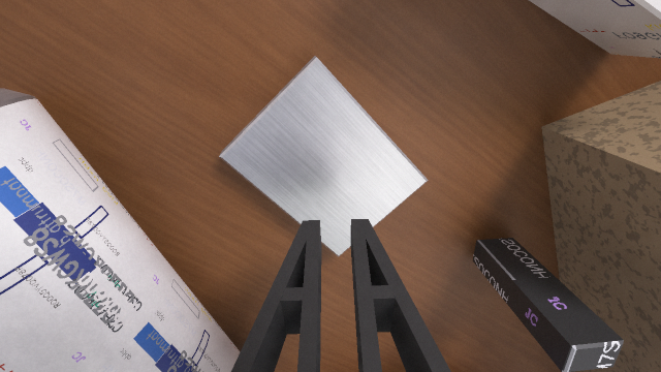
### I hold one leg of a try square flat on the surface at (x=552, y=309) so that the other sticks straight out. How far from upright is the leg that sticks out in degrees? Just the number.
90

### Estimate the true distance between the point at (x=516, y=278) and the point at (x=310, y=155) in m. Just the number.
0.08

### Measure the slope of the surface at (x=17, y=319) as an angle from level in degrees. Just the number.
25

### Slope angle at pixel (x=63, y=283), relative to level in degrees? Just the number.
47

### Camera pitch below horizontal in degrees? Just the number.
65

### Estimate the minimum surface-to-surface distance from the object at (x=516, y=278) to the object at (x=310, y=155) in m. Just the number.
0.04

